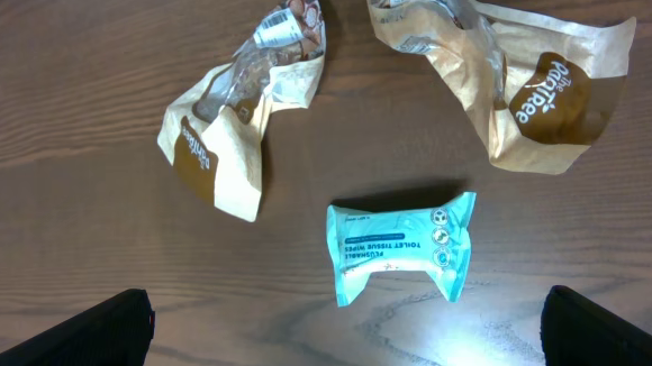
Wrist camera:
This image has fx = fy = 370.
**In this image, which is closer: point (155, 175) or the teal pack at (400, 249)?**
The teal pack at (400, 249)

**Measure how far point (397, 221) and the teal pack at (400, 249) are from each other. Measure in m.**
0.022 metres

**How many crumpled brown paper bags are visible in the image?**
Two bags

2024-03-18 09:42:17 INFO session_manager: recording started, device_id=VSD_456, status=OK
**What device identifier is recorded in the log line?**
The recorded device identifier is VSD_456.

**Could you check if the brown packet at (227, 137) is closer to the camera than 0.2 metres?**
No

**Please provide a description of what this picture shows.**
Two crumpled brown paper bags with clear windows and a small turquoise packet of toilet tissue wipes lie on a dark wood-grain surface, with two black gripper fingertips visible at the lower corners.

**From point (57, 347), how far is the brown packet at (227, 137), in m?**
0.260 metres

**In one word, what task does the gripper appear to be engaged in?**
Grasping

